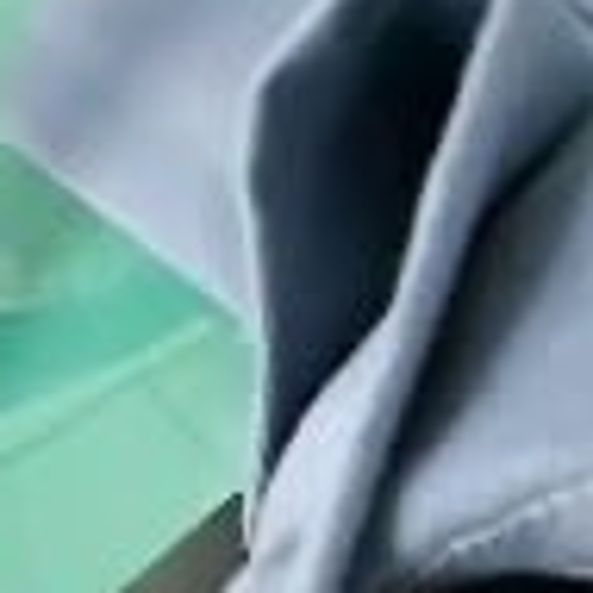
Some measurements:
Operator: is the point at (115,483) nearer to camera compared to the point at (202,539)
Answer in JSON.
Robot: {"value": false}
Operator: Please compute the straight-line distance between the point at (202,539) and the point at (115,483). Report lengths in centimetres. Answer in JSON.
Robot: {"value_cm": 38.5}
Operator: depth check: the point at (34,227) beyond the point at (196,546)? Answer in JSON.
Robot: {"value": true}
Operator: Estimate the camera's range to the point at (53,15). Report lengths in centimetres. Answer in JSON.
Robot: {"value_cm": 51.9}
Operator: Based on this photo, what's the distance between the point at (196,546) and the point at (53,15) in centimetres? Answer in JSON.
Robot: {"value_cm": 39.7}
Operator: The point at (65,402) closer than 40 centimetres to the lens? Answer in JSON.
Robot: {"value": false}
